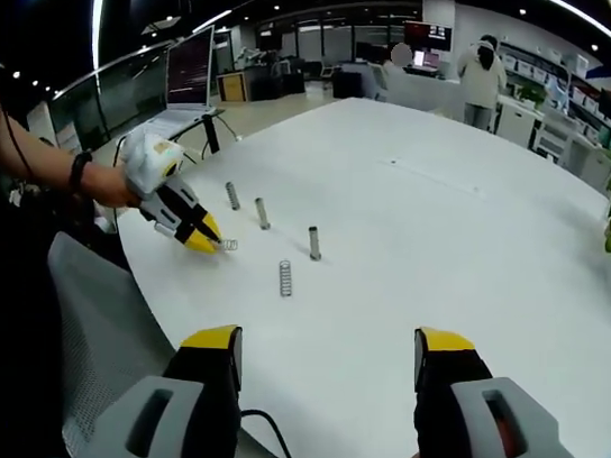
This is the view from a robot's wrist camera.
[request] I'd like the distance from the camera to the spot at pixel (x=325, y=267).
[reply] It's roughly 335 millimetres from the lens.
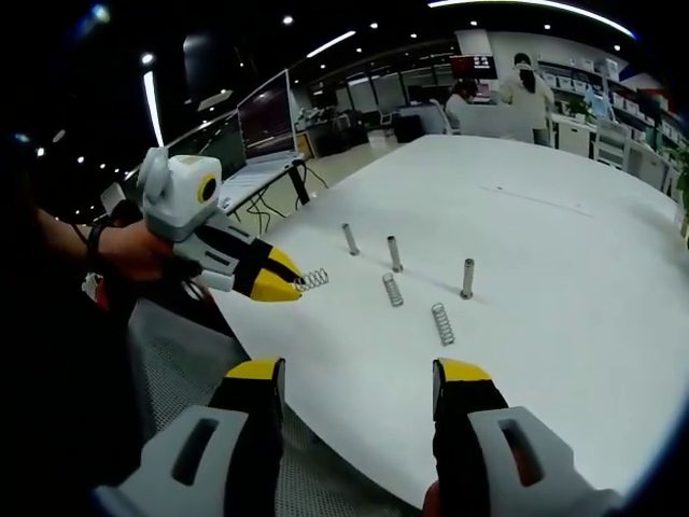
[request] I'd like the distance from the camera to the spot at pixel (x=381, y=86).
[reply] It's roughly 4161 millimetres from the lens.
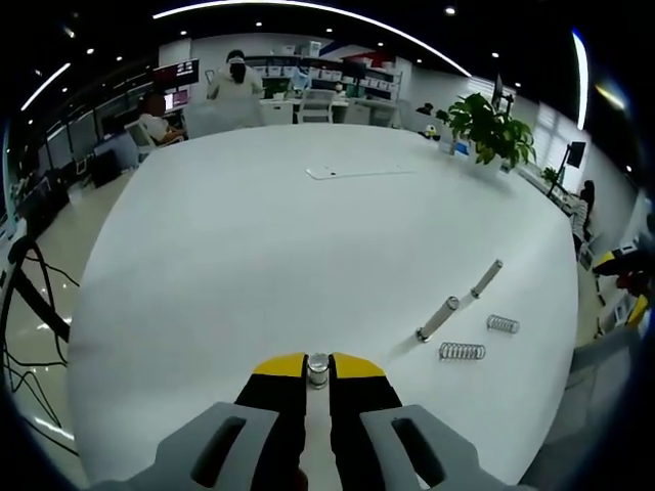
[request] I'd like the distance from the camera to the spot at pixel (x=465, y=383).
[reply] It's roughly 146 millimetres from the lens.
